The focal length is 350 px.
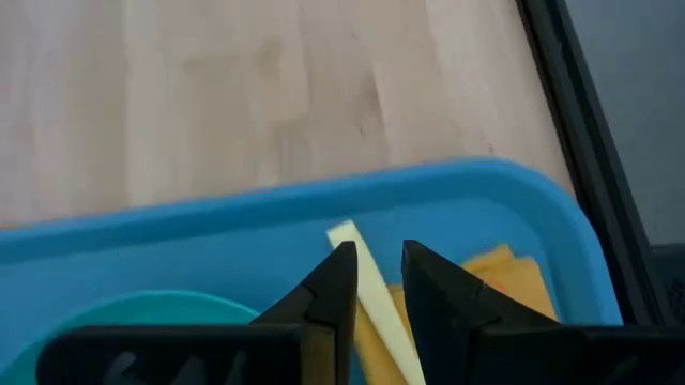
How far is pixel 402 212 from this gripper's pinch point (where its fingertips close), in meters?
0.115

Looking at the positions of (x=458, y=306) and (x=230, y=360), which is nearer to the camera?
(x=230, y=360)

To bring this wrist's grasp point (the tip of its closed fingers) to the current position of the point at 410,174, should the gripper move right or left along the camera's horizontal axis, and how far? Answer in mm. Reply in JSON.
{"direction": "right", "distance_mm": 29}

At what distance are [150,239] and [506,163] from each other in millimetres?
230

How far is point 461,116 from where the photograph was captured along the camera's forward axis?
0.763 feet

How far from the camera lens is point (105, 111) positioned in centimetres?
25.8

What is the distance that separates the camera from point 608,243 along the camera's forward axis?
193 mm

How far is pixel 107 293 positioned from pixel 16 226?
3.56 inches

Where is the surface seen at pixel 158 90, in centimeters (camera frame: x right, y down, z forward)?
(-13.9, -7.9, 25.7)

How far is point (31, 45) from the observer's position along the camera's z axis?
0.275m

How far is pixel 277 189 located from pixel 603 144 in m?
0.195

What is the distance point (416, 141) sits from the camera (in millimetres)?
232

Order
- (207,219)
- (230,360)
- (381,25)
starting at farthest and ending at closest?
(381,25)
(207,219)
(230,360)

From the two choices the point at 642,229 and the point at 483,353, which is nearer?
the point at 483,353

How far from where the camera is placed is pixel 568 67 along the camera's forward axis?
218mm

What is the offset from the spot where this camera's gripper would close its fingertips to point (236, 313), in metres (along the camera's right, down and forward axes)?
(-0.069, 0.046, 0.078)

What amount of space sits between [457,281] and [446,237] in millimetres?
146

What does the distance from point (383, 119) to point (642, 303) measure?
18.1 centimetres

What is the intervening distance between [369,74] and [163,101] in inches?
6.07

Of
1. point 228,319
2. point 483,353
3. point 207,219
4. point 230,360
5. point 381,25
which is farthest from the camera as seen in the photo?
point 381,25

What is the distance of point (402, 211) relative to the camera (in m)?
0.221

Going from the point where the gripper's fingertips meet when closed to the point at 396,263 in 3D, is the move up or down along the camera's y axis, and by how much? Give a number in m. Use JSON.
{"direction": "down", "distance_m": 0.024}

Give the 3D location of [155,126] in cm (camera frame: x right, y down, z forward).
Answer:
(-13.8, -5.0, 25.2)

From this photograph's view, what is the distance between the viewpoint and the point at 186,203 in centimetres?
21.3

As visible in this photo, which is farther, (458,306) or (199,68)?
(199,68)

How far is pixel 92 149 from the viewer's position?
0.828ft

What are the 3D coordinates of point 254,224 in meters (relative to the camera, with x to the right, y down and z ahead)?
(-0.058, 0.019, 0.223)
